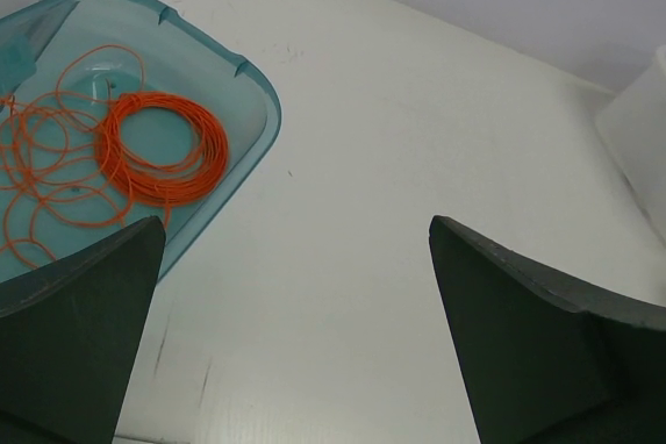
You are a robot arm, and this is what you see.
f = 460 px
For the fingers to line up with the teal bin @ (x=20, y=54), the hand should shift 0.256 meters left.
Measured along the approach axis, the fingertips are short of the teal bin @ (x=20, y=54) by 0.264 meters.
